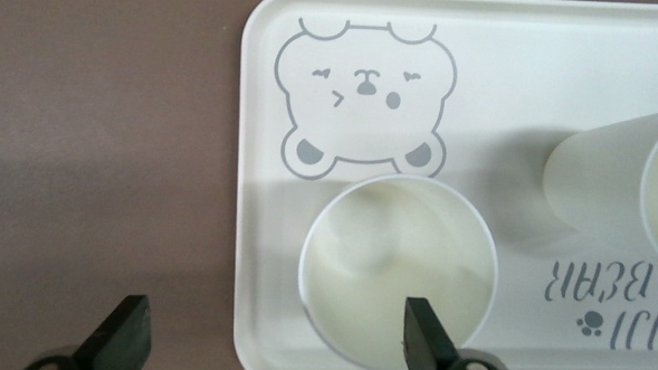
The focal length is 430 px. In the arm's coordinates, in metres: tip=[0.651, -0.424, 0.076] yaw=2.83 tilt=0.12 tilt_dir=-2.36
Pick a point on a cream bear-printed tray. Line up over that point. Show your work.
Cream bear-printed tray: pixel (458, 89)
Going straight down, the gripper lands at: (278, 270)
Error right in the picture ~ 0.105 m
Error up in the picture ~ 0.100 m
Picture right, in the arm's axes = (cos(yaw), sin(yaw)) = (cos(2.83), sin(2.83)) = (-0.952, 0.307)
Picture up, in the arm's axes = (-sin(yaw), cos(yaw)) = (-0.307, -0.952)
Move = error right * picture right + error up * picture up = 0.105 * (-0.952, 0.307) + 0.100 * (-0.307, -0.952) = (-0.131, -0.063) m
Goal = tip + move = (0.651, -0.424) + (-0.131, -0.063) = (0.520, -0.487) m
Distance to move = sqrt((-0.131)**2 + (-0.063)**2) = 0.145 m
Lined up to begin with (within 0.02 m)? 0.145 >= 0.02, so no
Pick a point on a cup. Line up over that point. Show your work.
Cup: pixel (398, 236)
Going straight down, the gripper lands at: (278, 270)
Error right in the picture ~ 0.068 m
Error up in the picture ~ 0.017 m
Picture right, in the arm's axes = (cos(yaw), sin(yaw)) = (cos(2.83), sin(2.83)) = (-0.952, 0.307)
Picture up, in the arm's axes = (-sin(yaw), cos(yaw)) = (-0.307, -0.952)
Move = error right * picture right + error up * picture up = 0.068 * (-0.952, 0.307) + 0.017 * (-0.307, -0.952) = (-0.070, 0.005) m
Goal = tip + move = (0.651, -0.424) + (-0.070, 0.005) = (0.581, -0.419) m
Distance to move = sqrt((-0.070)**2 + 0.005**2) = 0.070 m
Lined up to begin with (within 0.02 m)? 0.070 >= 0.02, so no
